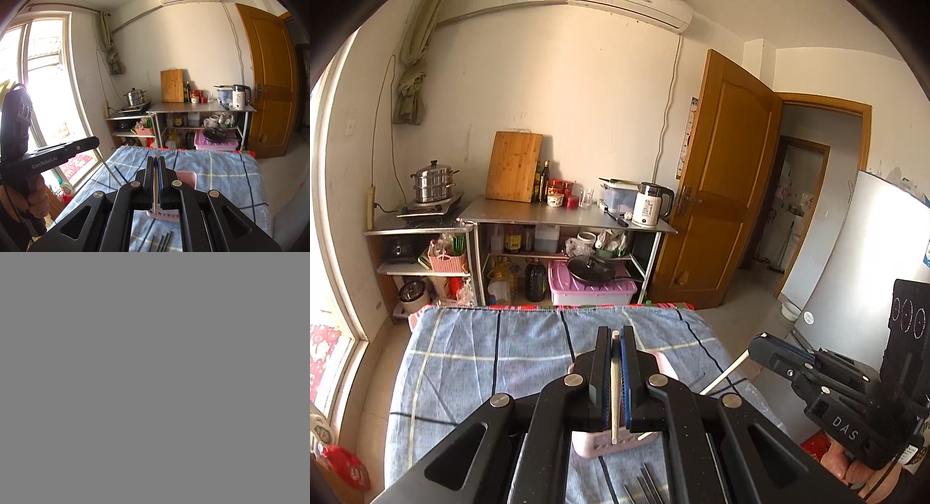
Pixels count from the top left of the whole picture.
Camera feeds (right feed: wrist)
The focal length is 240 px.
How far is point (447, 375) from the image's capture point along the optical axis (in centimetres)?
34.4

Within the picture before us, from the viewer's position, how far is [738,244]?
1.753 metres

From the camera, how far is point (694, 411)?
0.063m

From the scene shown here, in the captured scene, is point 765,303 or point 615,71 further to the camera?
point 765,303

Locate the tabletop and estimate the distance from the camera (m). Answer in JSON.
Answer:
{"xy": [464, 349], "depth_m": 0.414}

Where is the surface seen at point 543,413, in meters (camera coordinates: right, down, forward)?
(-0.023, 0.044, 0.062)

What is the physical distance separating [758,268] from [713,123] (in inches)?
105.84

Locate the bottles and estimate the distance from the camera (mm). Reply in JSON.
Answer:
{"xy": [542, 180], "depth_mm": 1380}

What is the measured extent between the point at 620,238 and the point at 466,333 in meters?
1.316

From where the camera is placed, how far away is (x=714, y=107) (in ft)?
3.698

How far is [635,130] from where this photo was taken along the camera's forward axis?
143.2 cm

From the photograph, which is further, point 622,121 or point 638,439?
point 622,121

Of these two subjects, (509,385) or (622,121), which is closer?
(509,385)

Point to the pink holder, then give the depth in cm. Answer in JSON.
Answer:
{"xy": [599, 445], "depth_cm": 28.6}

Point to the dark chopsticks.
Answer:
(645, 486)

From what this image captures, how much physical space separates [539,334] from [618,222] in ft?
2.992

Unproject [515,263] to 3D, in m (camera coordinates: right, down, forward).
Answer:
(-0.715, -0.051, 1.577)

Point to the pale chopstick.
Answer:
(616,387)

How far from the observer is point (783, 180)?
2682 millimetres

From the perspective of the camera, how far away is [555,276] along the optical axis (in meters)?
1.452

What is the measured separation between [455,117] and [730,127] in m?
1.781

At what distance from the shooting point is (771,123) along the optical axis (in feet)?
4.100
